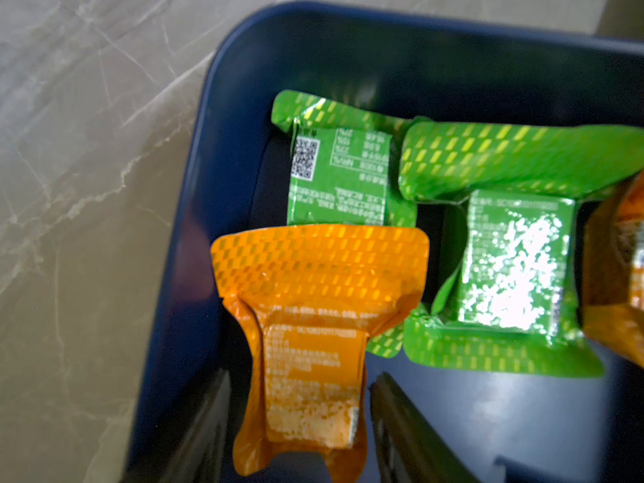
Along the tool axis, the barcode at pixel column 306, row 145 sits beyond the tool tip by 3.5 cm.
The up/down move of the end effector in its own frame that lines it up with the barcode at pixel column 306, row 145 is 7.2 cm up.
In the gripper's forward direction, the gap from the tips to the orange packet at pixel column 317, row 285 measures 0.7 cm.
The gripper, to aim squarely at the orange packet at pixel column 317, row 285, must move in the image up.
